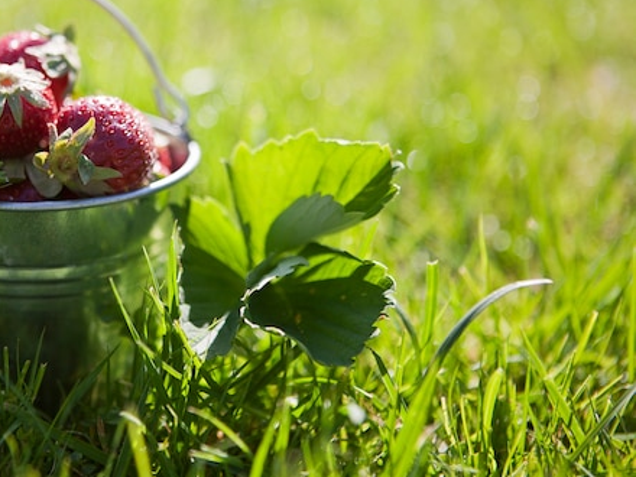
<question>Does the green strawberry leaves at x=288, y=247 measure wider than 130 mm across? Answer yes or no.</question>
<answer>No</answer>
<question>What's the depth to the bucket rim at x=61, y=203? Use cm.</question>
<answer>Roughly 40.8 cm</answer>
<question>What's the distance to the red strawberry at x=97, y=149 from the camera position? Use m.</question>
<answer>Roughly 0.418 m</answer>
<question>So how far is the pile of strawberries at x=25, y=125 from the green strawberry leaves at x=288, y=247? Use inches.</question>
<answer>Roughly 3.5 in</answer>
